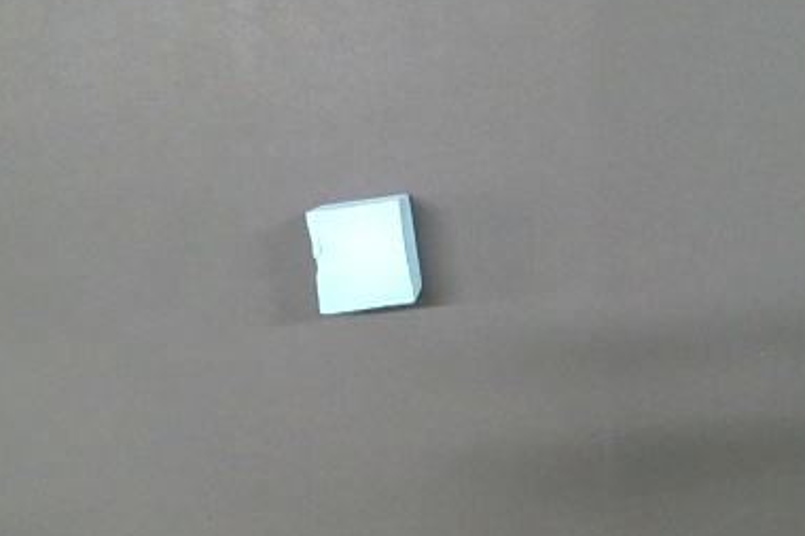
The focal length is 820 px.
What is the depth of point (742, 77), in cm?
51.4
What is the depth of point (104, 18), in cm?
51.1
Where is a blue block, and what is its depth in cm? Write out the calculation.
Location: (365, 253)
Edge pixels: (357, 199), (373, 311)
Size in pixels = sqrt((373 - 357)**2 + (311 - 199)**2) = 113 px
Physical size ~ 6.7 cm
Depth = focal length * physical size / size in pixels = 820 * 6.7 / 113 = 48.6 cm
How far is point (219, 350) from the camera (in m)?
0.572
